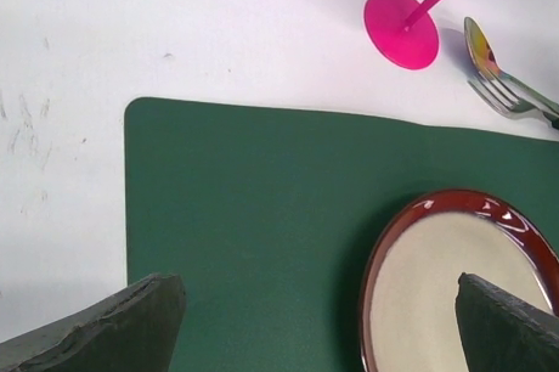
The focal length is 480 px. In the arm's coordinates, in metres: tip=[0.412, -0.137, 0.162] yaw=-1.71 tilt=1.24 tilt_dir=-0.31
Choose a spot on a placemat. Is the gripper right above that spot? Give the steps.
Placemat: pixel (264, 204)
Going straight down, the gripper lands at: (206, 329)
Gap right in the image ≈ 0.030 m
Gap up in the image ≈ 0.080 m
Image right, in the arm's axes = (cos(yaw), sin(yaw)) = (cos(-1.71), sin(-1.71)) = (-0.139, -0.990)
Image up, in the arm's axes = (-sin(yaw), cos(yaw)) = (0.990, -0.139)
Move = gap right × image right + gap up × image up = 0.030 × (-0.139, -0.990) + 0.080 × (0.990, -0.139) = (0.075, -0.041) m
Goal = tip + move = (0.412, -0.137) + (0.075, -0.041) = (0.487, -0.178) m
Distance to move = √(0.075² + (-0.041)²) = 0.085 m
Lined up (within 0.02 m)? 0.085 ≥ 0.02, so no
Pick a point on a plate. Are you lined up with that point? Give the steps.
Plate: pixel (451, 234)
Going straight down, the gripper lands at: (206, 329)
Gap right in the image ≈ 0.172 m
Gap up in the image ≈ 0.078 m
Image right, in the arm's axes = (cos(yaw), sin(yaw)) = (cos(-1.71), sin(-1.71)) = (-0.139, -0.990)
Image up, in the arm's axes = (-sin(yaw), cos(yaw)) = (0.990, -0.139)
Move = gap right × image right + gap up × image up = 0.172 × (-0.139, -0.990) + 0.078 × (0.990, -0.139) = (0.053, -0.181) m
Goal = tip + move = (0.412, -0.137) + (0.053, -0.181) = (0.465, -0.318) m
Distance to move = √(0.053² + (-0.181)²) = 0.189 m
Lined up (within 0.02 m)? 0.189 ≥ 0.02, so no
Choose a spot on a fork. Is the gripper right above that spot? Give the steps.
Fork: pixel (504, 101)
Going straight down, the gripper lands at: (206, 329)
Gap right in the image ≈ 0.253 m
Gap up in the image ≈ 0.218 m
Image right, in the arm's axes = (cos(yaw), sin(yaw)) = (cos(-1.71), sin(-1.71)) = (-0.139, -0.990)
Image up, in the arm's axes = (-sin(yaw), cos(yaw)) = (0.990, -0.139)
Move = gap right × image right + gap up × image up = 0.253 × (-0.139, -0.990) + 0.218 × (0.990, -0.139) = (0.181, -0.281) m
Goal = tip + move = (0.412, -0.137) + (0.181, -0.281) = (0.593, -0.418) m
Distance to move = √(0.181² + (-0.281)²) = 0.334 m
Lined up (within 0.02 m)? 0.334 ≥ 0.02, so no
